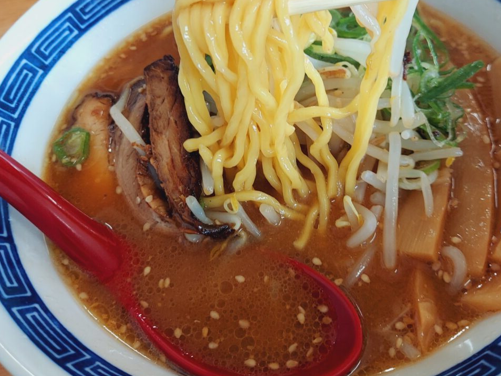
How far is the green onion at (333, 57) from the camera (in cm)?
18.6
